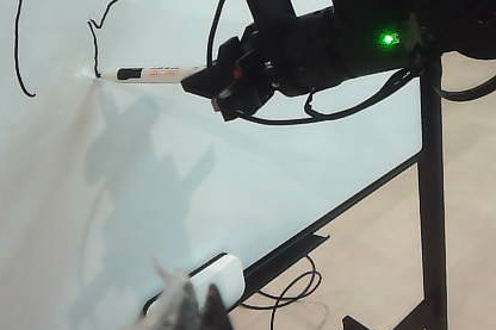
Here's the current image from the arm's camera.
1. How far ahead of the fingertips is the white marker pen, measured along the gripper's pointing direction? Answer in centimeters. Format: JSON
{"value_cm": 38.8}
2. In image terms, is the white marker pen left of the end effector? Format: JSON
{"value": true}
